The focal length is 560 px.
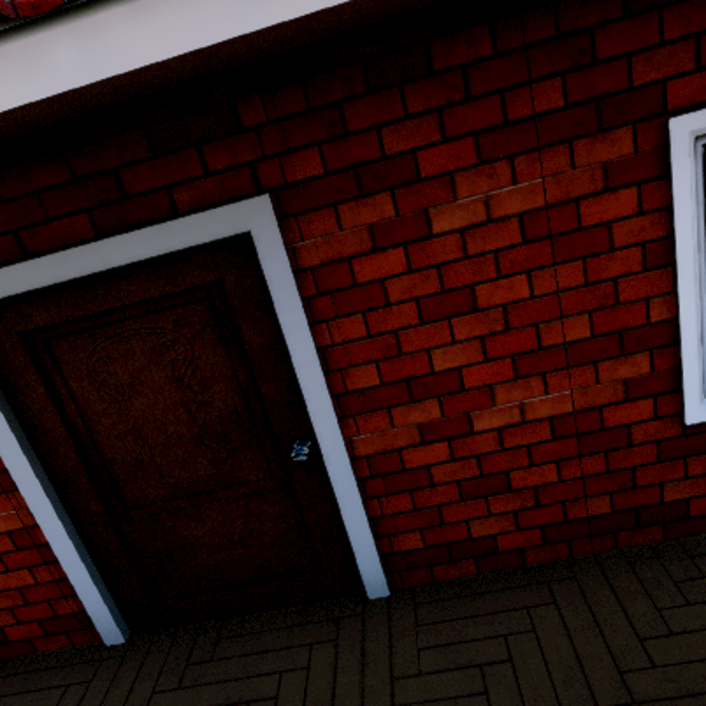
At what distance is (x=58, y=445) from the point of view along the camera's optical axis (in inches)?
116

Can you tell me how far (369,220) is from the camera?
246 cm

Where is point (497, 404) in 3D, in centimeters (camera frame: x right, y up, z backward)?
(71, -26, -274)

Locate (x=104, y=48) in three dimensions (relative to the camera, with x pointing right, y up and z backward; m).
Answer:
(-0.74, 0.91, -1.70)

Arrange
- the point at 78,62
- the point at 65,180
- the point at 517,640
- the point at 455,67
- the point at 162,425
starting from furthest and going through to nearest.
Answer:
the point at 162,425
the point at 517,640
the point at 65,180
the point at 455,67
the point at 78,62

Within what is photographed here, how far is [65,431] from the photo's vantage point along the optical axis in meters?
2.90

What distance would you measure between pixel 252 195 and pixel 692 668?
2.73 metres

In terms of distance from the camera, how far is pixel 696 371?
8.61 feet

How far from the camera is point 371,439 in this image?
283 centimetres

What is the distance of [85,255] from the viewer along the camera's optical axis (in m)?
2.51

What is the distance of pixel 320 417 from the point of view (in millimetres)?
2752

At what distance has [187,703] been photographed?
110 inches

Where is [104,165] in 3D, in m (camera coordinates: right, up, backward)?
(-1.06, 0.79, -2.42)

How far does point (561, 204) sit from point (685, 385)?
1064mm

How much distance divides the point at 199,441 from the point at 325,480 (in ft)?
2.29

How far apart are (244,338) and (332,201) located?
770 millimetres

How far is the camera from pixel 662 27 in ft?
7.17

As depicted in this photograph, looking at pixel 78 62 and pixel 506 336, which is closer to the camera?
pixel 78 62

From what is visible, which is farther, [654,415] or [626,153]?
[654,415]

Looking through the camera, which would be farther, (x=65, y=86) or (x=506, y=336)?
(x=506, y=336)

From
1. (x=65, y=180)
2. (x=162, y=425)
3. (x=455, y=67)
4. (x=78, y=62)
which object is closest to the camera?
(x=78, y=62)

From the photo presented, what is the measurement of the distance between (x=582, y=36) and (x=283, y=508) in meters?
2.57

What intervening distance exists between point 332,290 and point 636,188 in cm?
136
